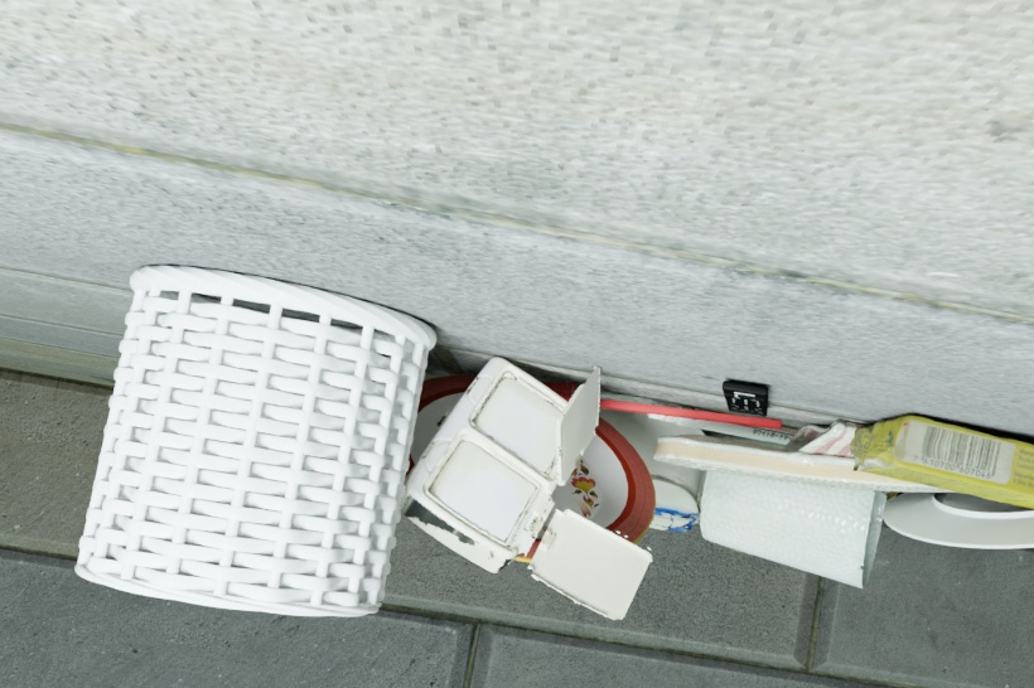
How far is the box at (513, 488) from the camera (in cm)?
81.7
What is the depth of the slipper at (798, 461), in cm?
94.2
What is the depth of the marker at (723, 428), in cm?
101.6
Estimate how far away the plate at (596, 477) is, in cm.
92.4
